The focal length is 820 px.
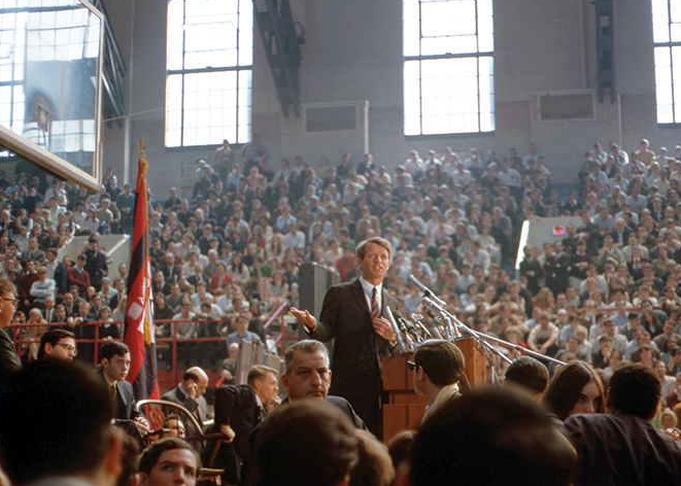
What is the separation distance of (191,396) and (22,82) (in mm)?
3330

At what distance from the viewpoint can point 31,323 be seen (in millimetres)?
12065

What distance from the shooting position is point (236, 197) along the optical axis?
16886 mm

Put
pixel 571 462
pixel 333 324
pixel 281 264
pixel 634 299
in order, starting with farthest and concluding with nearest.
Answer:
1. pixel 281 264
2. pixel 634 299
3. pixel 333 324
4. pixel 571 462

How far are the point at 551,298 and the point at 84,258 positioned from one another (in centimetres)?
747

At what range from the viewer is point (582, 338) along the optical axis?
10.2 m

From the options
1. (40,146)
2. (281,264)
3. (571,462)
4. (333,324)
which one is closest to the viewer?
(571,462)

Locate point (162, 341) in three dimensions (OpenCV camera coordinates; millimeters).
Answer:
(-2672, 1475, 12161)

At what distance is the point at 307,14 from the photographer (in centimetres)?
2035

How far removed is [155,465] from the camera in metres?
2.79

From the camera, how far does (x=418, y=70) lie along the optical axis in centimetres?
2002

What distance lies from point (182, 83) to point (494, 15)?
789 centimetres

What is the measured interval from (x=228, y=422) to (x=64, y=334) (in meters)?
1.09

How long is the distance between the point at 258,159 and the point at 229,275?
19.6ft

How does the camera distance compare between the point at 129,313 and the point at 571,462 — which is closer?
the point at 571,462

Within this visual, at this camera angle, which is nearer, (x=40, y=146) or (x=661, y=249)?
(x=40, y=146)

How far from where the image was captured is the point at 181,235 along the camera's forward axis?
15.7m

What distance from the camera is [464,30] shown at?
20013mm

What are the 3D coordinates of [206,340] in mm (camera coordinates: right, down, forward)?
(-1958, 1423, 11876)

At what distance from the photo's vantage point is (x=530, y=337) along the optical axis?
34.7 feet

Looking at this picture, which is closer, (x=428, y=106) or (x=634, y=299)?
(x=634, y=299)

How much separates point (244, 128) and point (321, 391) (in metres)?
17.5

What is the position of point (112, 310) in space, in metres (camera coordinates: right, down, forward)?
(-3.68, 1.09, 13.09)
